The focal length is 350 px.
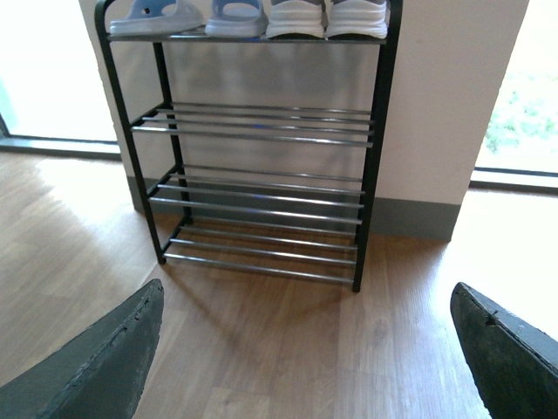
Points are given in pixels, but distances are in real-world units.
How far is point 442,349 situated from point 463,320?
2.198 ft

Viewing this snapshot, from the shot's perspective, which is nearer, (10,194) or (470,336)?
(470,336)

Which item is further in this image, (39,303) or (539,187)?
(539,187)

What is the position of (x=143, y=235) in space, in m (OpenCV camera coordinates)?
(-0.381, 0.061, 0.973)

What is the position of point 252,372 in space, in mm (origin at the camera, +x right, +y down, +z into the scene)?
(-49, 289, 631)

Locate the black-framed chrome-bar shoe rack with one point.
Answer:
(262,131)

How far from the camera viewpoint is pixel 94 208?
1.09 m

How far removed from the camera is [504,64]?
27.19 inches

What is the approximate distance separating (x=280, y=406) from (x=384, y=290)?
351 mm

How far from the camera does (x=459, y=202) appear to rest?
2.978ft

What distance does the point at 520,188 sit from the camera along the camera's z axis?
1.20 m

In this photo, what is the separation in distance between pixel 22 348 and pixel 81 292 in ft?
0.50

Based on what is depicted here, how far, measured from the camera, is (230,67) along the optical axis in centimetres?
80.4

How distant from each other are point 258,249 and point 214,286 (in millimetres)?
170

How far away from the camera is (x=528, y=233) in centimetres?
96.4

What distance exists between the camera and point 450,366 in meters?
0.63

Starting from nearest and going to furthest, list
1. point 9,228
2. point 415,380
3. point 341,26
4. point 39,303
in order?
point 341,26 → point 415,380 → point 39,303 → point 9,228

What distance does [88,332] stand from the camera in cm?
7.5
